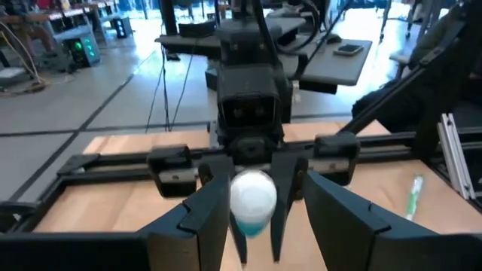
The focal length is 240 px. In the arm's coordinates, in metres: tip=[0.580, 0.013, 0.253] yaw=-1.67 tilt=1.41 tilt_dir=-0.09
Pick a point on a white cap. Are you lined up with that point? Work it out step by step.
White cap: pixel (252, 193)
Where the gripper would land if lowered vertically: (265, 193)
Offset right in the image ~ -0.006 m
Offset up in the image ~ 0.000 m
Image right, in the arm's axes = (cos(yaw), sin(yaw)) = (cos(-1.67), sin(-1.67)) = (-0.099, -0.995)
Image up, in the arm's axes = (-sin(yaw), cos(yaw)) = (0.995, -0.099)
Move = offset right * image right + offset up * image up = -0.006 * (-0.099, -0.995) + 0.000 * (0.995, -0.099) = (0.001, 0.006) m
New position = tip + move = (0.580, 0.013) + (0.001, 0.006) = (0.581, 0.019) m
Distance to move = sqrt(0.001**2 + 0.006**2) = 0.006 m
Lined up (within 0.02 m)? 0.006 < 0.02, so yes
